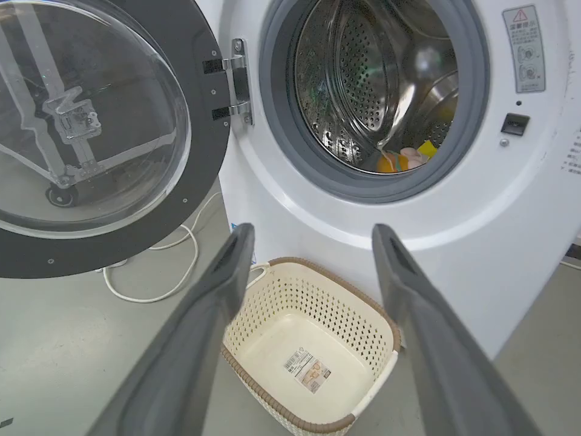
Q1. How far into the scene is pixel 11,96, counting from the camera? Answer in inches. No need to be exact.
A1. 12 in

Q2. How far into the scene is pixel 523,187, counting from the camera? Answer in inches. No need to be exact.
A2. 12 in

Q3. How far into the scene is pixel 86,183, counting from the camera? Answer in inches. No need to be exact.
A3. 15 in

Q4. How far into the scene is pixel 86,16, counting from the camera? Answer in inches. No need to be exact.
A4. 12 in

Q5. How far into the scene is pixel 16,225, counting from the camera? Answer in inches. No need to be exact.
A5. 15 in

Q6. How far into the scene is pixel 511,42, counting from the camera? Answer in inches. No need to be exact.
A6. 11 in

